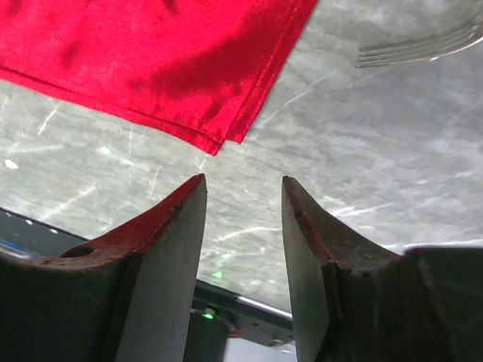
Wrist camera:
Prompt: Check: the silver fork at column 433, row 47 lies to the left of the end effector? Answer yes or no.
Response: No.

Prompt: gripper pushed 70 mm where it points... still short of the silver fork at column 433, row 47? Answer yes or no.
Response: No.

